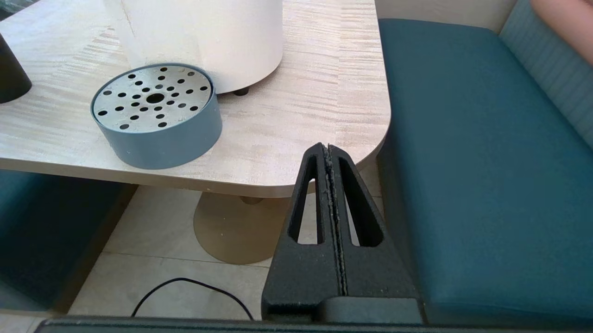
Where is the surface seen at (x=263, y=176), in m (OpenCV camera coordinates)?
(-0.035, 0.010, 0.301)

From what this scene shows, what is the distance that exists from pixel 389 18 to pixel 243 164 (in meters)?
1.225

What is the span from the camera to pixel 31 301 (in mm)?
754

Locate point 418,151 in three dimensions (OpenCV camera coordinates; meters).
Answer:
(0.308, -0.041, 0.763)

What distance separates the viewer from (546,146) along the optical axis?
0.779 metres

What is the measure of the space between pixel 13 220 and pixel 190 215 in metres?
0.520

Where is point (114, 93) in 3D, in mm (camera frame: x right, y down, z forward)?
(-191, -77, 307)

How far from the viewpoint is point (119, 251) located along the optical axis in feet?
3.323

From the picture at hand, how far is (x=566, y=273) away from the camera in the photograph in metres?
0.566

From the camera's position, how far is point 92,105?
293 mm

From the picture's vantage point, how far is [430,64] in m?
1.029

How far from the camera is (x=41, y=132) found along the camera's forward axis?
33.2 centimetres

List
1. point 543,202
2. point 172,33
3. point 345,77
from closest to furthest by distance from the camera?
point 172,33 → point 345,77 → point 543,202

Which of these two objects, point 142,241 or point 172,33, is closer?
point 172,33

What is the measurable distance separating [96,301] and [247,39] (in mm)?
985

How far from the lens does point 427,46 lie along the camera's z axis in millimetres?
1110

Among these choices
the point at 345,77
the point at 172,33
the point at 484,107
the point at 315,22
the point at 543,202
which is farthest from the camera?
the point at 484,107

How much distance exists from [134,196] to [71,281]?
36.8cm

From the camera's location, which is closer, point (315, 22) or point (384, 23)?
point (315, 22)

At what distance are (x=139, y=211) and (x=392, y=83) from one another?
1.015 metres

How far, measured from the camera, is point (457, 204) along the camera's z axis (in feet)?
2.169

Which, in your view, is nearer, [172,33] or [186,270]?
[172,33]

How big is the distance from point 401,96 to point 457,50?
401mm
